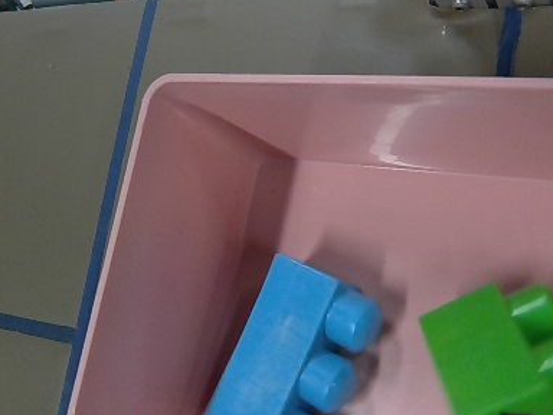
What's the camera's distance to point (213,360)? Maybe 37.9 centimeters.
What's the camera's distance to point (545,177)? Maybe 31.9 centimeters.
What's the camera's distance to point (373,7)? Maybe 38.6 centimeters.
